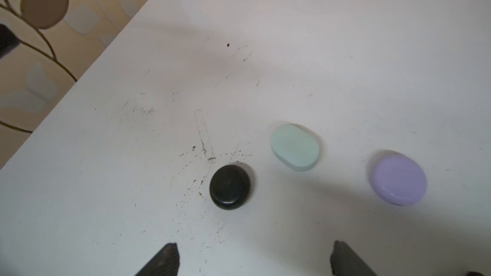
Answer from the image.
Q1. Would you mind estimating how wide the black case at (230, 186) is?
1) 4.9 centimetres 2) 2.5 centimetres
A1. 1

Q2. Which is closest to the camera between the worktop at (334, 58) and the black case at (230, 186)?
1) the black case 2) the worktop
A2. 1

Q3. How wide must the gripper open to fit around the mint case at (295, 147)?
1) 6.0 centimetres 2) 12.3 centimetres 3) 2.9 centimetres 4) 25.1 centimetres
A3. 1

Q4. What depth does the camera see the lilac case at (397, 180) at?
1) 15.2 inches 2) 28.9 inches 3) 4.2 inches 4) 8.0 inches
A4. 4

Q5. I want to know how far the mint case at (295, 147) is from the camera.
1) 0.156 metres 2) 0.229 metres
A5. 2

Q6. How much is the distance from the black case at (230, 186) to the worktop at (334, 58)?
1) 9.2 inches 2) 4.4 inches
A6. 1

